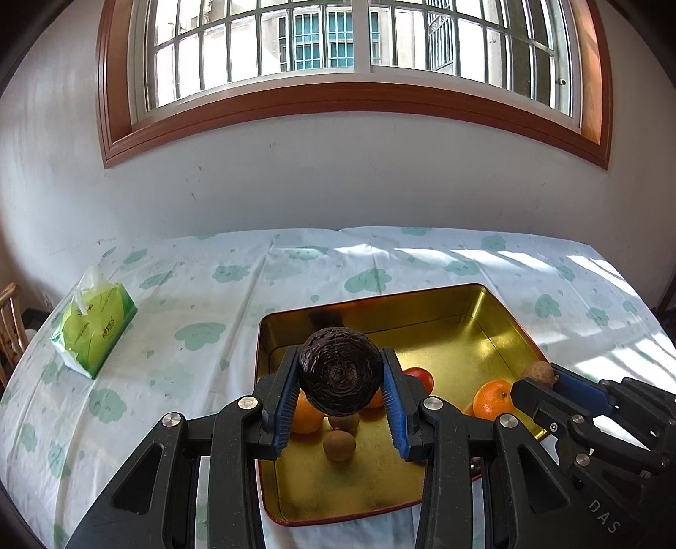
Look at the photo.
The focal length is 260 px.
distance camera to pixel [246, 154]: 0.509 m
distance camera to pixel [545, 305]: 0.288 m
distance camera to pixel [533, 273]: 0.350 m
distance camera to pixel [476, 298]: 0.260 m
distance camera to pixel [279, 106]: 0.440 m
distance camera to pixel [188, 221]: 0.606 m
